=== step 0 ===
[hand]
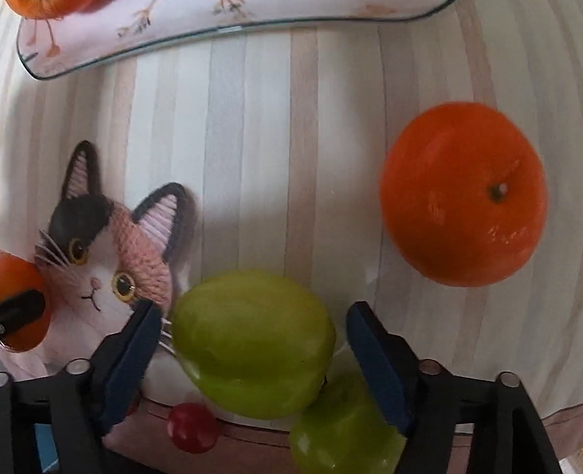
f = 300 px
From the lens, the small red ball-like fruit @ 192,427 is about 13 centimeters away.
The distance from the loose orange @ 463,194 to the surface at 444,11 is 10 centimeters.
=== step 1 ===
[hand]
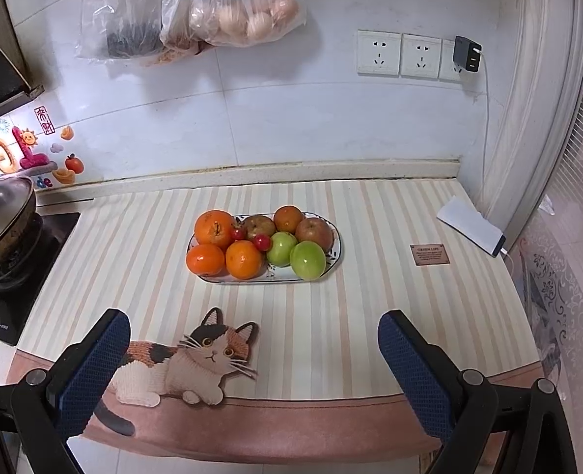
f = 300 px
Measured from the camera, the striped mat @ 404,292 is 48 centimeters away.
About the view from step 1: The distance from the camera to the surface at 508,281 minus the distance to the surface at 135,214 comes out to -17 centimeters.
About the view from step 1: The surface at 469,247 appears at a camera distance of 54 centimeters.
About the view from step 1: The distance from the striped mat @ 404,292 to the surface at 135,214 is 60 centimeters.
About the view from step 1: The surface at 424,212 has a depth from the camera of 61 centimeters.
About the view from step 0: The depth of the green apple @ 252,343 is 9 centimeters.
